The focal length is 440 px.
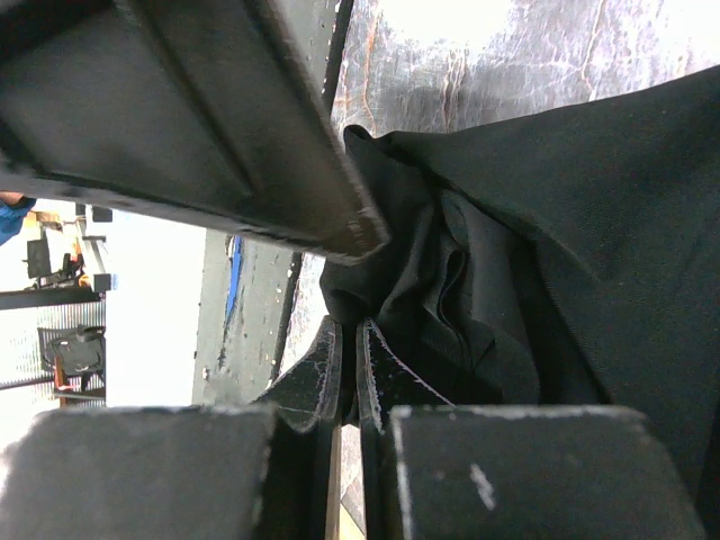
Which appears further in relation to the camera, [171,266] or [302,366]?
[171,266]

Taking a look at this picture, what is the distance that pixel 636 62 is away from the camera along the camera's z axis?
91mm

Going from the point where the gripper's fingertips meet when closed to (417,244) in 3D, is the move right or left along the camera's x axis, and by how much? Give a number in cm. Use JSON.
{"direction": "right", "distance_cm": 1.9}

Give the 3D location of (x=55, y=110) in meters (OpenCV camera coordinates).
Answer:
(-0.060, -0.032, 0.086)

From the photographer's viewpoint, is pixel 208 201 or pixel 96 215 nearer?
pixel 208 201

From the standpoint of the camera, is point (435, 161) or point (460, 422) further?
point (435, 161)

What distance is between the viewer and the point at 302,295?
210mm

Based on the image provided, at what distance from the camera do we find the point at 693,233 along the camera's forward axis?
0.265ft

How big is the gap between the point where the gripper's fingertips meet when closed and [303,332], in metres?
0.067

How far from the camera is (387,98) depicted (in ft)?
0.504

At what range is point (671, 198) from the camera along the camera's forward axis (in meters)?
0.083

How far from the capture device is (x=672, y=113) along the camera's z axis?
82mm

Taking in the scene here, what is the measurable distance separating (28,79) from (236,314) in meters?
0.200

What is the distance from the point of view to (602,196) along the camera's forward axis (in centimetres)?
9.1

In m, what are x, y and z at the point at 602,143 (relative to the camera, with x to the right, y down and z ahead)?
(0.051, -0.027, 0.091)

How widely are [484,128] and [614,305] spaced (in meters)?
0.055

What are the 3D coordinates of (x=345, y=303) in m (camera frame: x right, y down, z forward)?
(-0.004, 0.010, 0.133)

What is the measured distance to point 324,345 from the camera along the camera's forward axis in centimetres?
11.8

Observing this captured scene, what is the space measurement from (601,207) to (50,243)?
17.092 feet

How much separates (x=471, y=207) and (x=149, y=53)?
8.1 cm

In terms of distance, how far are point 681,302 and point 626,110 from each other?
0.040 m

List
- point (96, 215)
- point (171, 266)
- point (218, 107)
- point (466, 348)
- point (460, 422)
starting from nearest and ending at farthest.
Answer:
point (460, 422) → point (218, 107) → point (466, 348) → point (171, 266) → point (96, 215)

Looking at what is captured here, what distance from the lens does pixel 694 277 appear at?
0.080 m

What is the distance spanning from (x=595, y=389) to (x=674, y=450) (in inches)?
2.75

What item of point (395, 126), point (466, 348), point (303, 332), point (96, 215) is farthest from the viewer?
point (96, 215)

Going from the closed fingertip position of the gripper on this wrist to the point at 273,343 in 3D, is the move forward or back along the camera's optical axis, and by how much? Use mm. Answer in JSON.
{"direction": "forward", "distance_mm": 88}

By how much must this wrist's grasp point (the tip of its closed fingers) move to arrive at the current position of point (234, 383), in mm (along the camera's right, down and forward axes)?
(-77, 51, 132)
